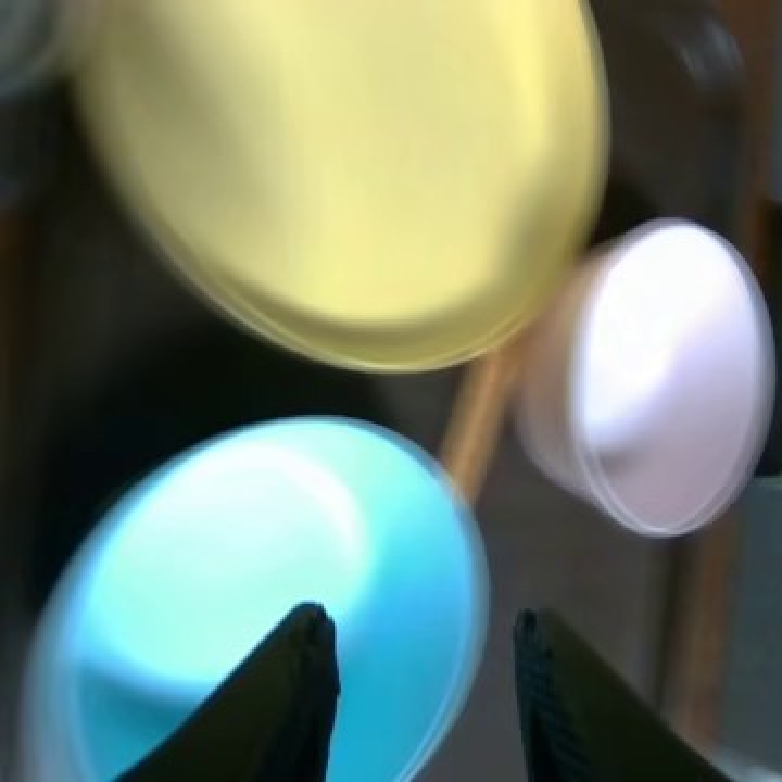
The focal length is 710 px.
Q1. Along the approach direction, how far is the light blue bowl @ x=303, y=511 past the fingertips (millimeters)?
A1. 120

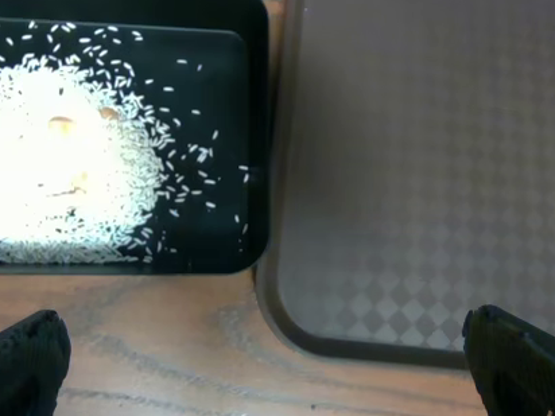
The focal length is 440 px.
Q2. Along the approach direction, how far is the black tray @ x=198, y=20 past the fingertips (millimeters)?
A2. 262

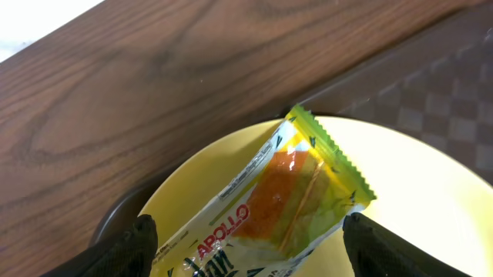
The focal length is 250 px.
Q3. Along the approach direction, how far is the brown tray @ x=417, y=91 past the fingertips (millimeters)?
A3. 72

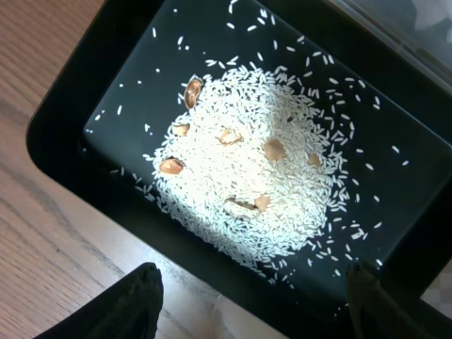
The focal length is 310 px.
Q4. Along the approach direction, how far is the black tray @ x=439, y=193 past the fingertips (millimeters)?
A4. 131

